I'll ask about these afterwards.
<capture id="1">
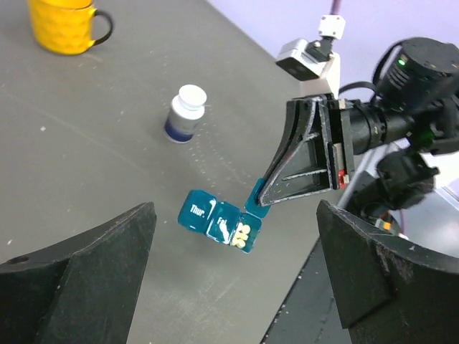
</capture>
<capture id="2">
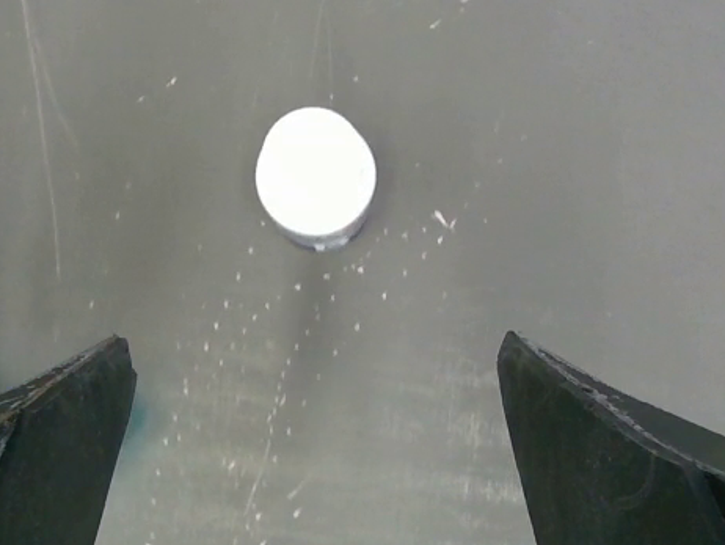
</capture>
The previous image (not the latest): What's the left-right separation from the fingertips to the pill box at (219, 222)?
Maybe 1.6 centimeters left.
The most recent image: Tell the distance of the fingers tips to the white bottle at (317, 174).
11.0 centimeters away.
